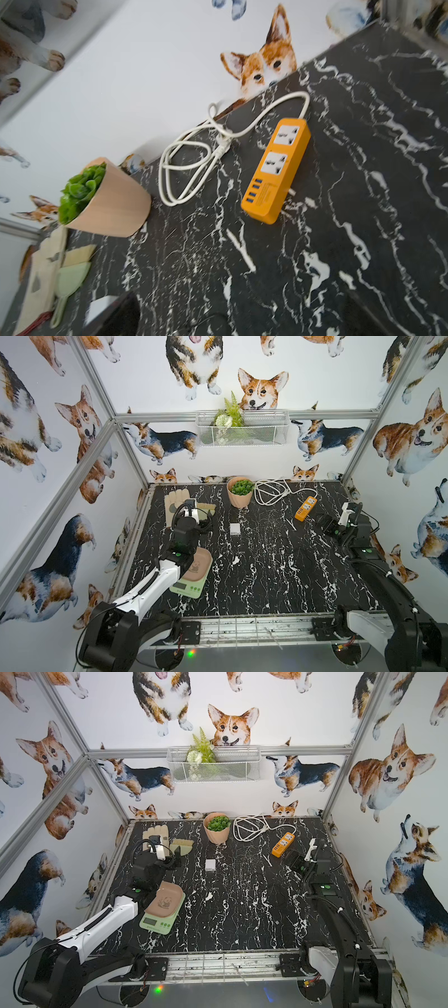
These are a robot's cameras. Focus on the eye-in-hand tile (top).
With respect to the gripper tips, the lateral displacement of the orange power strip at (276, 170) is 5.0 centimetres right.
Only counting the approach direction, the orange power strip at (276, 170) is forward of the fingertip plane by 22.2 centimetres.
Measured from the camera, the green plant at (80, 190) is 34.5 centimetres away.
